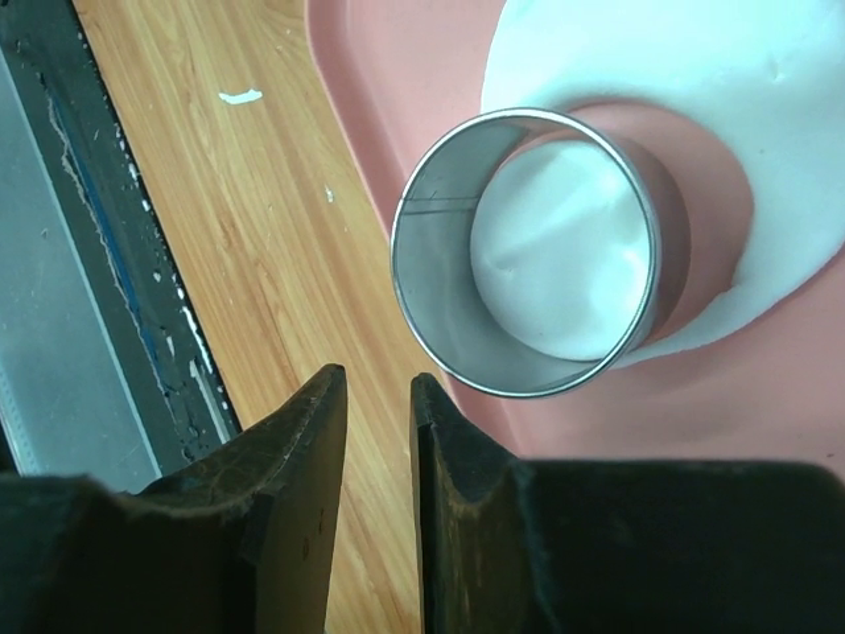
- how far do the fingers have to go forward to get to the white dough sheet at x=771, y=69
- Roughly 2.6 cm ahead of the tips.
- For this frame, decide whether the end effector is aligned with the white dough sheet to within 5 cm.
- No.
- What's the distance from the claw tips to the pink tray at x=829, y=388?
- I estimate 10.6 cm.
